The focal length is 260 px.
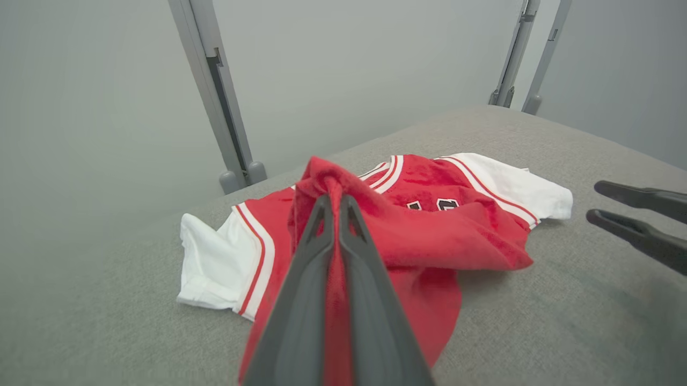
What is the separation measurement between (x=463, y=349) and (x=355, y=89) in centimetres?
62.6

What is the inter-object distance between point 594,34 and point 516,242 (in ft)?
3.201

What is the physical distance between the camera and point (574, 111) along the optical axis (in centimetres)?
93.2

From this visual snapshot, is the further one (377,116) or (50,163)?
(377,116)

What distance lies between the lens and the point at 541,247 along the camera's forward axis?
271 mm

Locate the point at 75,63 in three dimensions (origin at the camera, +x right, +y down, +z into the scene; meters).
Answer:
(-0.418, -0.191, 0.385)

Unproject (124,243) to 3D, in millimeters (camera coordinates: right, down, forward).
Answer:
(-246, 66, 288)

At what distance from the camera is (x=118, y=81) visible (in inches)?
16.81

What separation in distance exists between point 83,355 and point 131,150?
41.6 cm

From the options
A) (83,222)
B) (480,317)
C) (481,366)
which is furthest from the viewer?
(83,222)

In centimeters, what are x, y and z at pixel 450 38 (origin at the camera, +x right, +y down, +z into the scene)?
(31.4, -43.3, 76.2)

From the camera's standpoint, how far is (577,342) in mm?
201

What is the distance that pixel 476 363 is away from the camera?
0.189 metres

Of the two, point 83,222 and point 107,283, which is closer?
point 107,283

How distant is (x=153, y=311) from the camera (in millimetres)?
216

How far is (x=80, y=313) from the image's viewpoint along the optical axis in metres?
0.215

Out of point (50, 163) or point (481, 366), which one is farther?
point (50, 163)

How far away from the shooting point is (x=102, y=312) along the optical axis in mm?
216

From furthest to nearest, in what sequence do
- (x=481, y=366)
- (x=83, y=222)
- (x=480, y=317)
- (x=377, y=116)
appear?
(x=377, y=116) > (x=83, y=222) > (x=480, y=317) > (x=481, y=366)

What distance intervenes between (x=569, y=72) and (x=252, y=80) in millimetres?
1060

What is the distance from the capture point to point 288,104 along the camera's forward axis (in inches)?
24.28

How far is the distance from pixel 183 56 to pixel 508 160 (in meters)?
0.581

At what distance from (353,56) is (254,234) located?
20.93 inches
